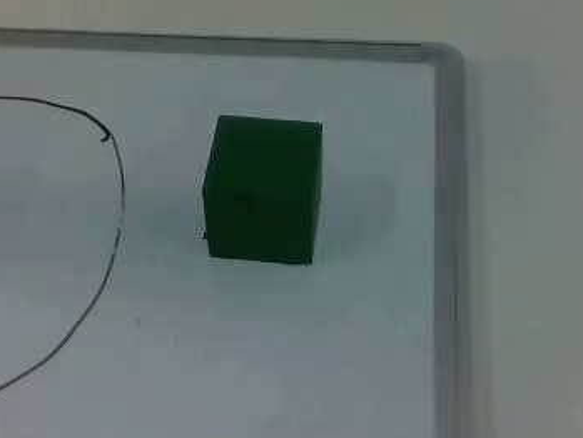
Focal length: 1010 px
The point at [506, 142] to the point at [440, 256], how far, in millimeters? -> They're about 92 millimeters apart.
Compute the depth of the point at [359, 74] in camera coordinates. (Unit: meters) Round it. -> The depth is 0.58 meters.
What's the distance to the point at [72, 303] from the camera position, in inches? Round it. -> Its depth is about 19 inches.
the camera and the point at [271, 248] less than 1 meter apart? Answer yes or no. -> Yes.
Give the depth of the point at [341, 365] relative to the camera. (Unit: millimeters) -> It's roughly 446 millimeters from the lens.
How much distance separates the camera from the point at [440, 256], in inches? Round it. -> That's 19 inches.
